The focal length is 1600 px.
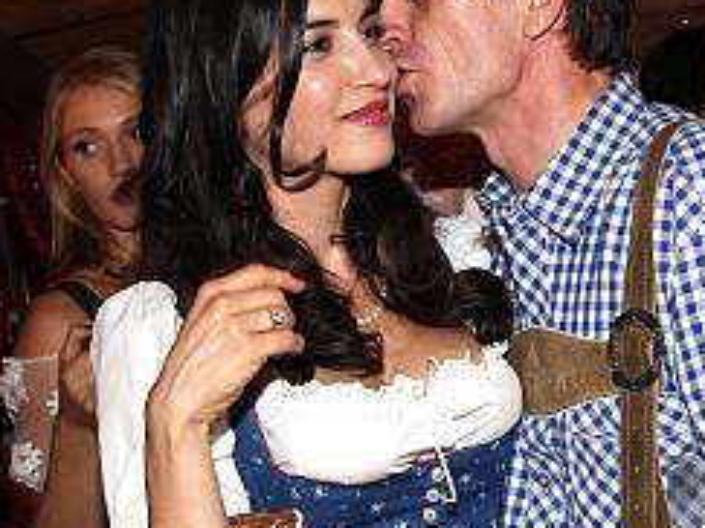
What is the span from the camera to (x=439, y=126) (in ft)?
6.38

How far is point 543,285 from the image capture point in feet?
5.98

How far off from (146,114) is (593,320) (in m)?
0.57

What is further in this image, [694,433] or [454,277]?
[454,277]

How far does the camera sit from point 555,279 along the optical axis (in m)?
1.80

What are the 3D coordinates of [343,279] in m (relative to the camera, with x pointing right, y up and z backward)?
(-0.01, -0.02, -1.92)

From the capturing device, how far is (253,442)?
171cm

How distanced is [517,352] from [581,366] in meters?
0.13

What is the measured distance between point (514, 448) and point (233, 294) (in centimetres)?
44

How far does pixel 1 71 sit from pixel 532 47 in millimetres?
5002

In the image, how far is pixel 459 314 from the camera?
1.89m

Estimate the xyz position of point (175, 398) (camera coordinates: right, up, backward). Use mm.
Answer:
(-166, -128, -1526)

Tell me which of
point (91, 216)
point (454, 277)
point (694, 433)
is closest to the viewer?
point (694, 433)

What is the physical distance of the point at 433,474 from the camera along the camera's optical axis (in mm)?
1754

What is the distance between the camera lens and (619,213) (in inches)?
67.2

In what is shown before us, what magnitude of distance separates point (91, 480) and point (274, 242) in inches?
40.8

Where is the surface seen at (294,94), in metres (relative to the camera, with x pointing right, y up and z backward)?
(-0.06, 0.19, -1.83)

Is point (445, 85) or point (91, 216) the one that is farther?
point (91, 216)

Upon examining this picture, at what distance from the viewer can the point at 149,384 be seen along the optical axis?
1.70 metres

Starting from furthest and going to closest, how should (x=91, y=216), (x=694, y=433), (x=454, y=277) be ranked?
(x=91, y=216) > (x=454, y=277) > (x=694, y=433)

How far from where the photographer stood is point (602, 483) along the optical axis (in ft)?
5.49

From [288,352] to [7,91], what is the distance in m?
5.37

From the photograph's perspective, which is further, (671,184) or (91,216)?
(91,216)
